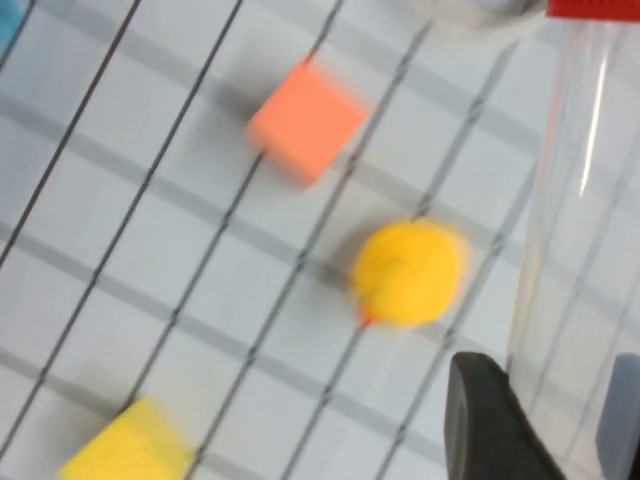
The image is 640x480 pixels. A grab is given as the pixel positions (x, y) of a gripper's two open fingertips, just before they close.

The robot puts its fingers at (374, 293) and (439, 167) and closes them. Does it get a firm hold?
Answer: No

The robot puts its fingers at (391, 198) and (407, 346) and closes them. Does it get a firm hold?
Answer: Yes

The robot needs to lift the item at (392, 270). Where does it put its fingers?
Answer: [[392, 348], [415, 199]]

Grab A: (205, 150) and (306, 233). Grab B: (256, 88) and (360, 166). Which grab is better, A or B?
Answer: B

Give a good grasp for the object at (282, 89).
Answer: [[255, 90], [355, 172]]

